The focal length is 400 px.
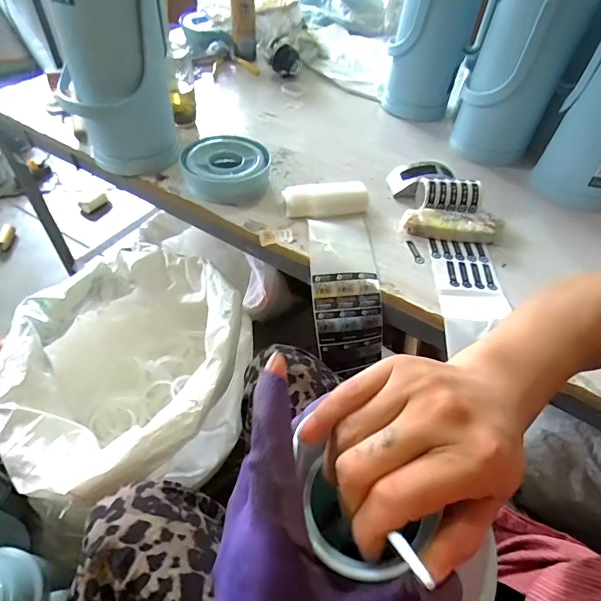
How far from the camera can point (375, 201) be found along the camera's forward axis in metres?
0.733

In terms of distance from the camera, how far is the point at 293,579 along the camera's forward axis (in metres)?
0.171

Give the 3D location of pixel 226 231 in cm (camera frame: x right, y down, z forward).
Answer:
(-12.5, -11.6, 68.1)

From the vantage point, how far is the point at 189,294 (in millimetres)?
694

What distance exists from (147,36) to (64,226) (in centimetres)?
112.6

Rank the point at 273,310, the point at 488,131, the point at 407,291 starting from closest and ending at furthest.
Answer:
the point at 407,291
the point at 488,131
the point at 273,310

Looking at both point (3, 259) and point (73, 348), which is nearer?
point (73, 348)

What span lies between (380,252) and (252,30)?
813mm

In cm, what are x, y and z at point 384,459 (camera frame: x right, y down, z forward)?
(3.8, 7.1, 18.1)

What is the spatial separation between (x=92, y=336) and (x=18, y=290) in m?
0.835

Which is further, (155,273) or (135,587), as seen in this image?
(155,273)

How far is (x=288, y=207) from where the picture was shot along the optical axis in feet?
2.195

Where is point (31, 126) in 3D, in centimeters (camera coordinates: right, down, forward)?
(-55.0, -35.6, 82.8)

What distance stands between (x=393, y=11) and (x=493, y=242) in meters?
1.275

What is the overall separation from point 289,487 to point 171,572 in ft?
0.959

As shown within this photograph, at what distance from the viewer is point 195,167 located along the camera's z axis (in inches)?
27.03

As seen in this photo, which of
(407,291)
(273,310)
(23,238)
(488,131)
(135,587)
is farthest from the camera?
(23,238)

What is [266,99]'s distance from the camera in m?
1.033

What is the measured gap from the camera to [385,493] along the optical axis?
0.568 ft

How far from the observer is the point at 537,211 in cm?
73.4

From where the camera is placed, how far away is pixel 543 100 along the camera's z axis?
0.810 metres

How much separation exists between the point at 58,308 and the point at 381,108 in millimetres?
802
